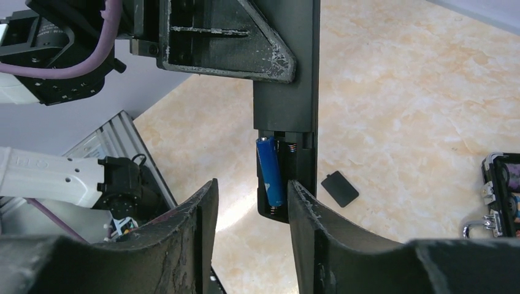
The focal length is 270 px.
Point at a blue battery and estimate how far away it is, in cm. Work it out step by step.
Pixel: (266, 143)
Edges: (265, 137), (276, 206)
Apparent span = √((276 − 265)² + (206 − 137)²) = 70 px
Physical span ≈ 4.1 cm
Depth = focal length × physical span ÷ apparent span = 270 × 4.1 ÷ 70 = 15.8 cm
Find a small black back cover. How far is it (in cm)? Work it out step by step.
Pixel: (336, 185)
Edges: (328, 175), (351, 201)
Apparent span = √((351 − 328)² + (201 − 175)²) = 35 px
Physical span ≈ 5.8 cm
Depth = focal length × physical span ÷ apparent span = 270 × 5.8 ÷ 35 = 44.7 cm
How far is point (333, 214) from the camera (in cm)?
9.6
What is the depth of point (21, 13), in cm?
23.4
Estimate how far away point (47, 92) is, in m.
0.24
